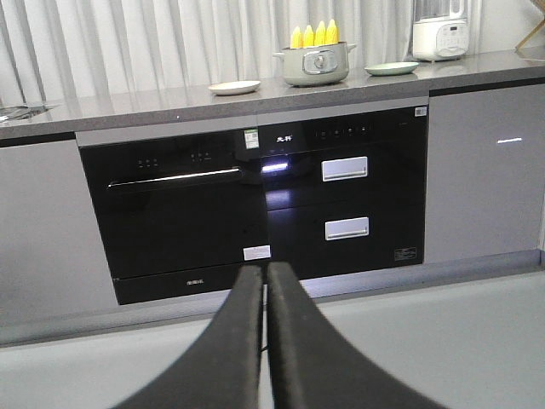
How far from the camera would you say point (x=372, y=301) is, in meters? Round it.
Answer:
1.66 m.
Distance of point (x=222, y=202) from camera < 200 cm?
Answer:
Yes.
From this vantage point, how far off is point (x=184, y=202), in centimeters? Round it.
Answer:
149 cm.
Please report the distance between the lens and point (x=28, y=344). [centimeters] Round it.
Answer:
162 cm.
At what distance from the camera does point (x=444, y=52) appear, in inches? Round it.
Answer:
71 in.
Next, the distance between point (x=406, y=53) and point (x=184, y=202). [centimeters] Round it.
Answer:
127 cm.
